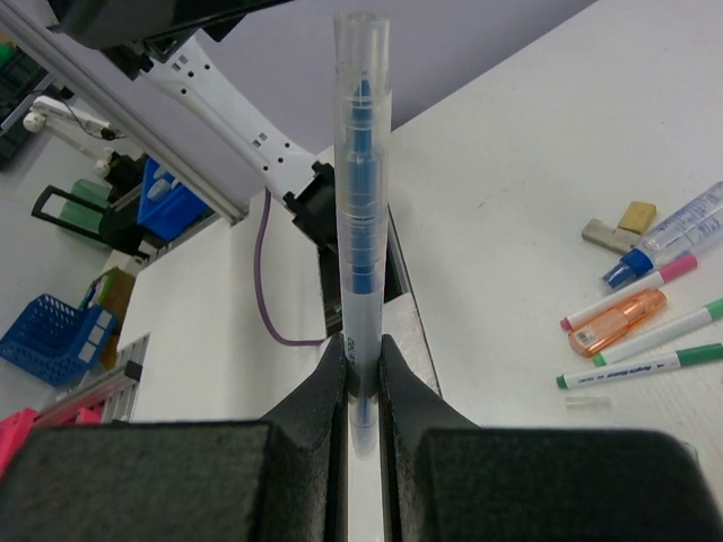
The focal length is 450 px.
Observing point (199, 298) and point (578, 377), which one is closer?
point (578, 377)

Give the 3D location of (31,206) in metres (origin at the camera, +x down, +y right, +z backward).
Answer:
(-0.408, -1.922, -2.484)

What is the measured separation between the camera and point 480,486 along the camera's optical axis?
3.1 centimetres

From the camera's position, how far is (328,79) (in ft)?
2.347

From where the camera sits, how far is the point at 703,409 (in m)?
0.324

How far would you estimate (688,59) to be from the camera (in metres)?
0.500

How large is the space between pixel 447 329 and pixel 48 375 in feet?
7.416

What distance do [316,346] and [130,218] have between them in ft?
4.500

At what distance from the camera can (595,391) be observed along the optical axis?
0.369 meters

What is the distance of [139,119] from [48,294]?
198.1 centimetres

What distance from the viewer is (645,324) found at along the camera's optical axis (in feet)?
1.227

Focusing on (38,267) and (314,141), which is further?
(38,267)

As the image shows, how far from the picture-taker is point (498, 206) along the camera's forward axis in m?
0.535

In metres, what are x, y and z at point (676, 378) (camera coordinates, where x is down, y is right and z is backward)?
(0.079, 0.238, -0.342)

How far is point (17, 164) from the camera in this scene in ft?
8.277

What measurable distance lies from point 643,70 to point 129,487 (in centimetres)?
65.9

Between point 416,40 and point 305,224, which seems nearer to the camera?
point 305,224
